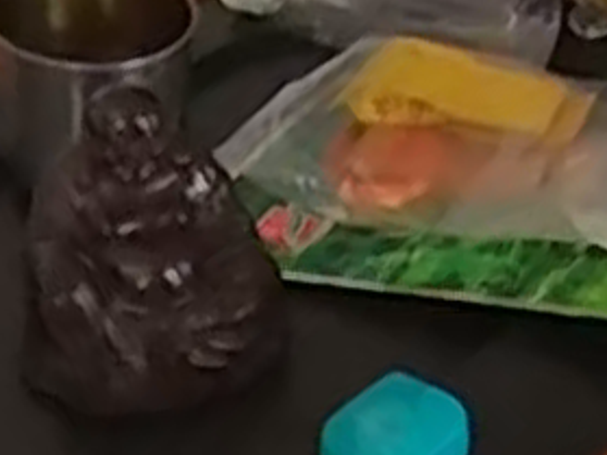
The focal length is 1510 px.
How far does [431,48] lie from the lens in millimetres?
682

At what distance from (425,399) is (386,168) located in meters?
0.155

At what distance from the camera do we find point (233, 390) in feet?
1.782

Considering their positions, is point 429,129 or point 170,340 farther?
point 429,129

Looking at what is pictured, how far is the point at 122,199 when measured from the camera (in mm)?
553

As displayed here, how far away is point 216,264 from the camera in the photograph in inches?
21.83

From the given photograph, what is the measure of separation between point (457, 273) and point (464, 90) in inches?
4.83

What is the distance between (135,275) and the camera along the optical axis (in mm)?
547

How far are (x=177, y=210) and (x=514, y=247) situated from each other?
128 millimetres

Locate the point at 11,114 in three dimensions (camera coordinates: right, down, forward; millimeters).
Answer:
(-124, -49, 665)

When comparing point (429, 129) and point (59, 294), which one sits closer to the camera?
point (59, 294)

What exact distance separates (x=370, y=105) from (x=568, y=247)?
14.9 centimetres

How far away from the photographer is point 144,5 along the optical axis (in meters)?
0.676

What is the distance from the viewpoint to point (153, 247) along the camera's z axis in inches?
21.67

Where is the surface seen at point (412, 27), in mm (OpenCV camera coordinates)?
(52, -96, 724)

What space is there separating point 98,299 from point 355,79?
20.5cm

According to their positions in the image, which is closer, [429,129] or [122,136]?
[122,136]

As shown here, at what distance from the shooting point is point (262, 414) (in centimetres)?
54.2

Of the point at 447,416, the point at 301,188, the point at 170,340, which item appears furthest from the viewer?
the point at 301,188

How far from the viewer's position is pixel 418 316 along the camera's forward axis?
0.568m

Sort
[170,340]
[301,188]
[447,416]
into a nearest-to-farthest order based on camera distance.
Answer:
[447,416] < [170,340] < [301,188]

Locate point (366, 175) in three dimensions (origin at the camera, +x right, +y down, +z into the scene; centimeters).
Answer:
(2.7, -2.2, 63.8)
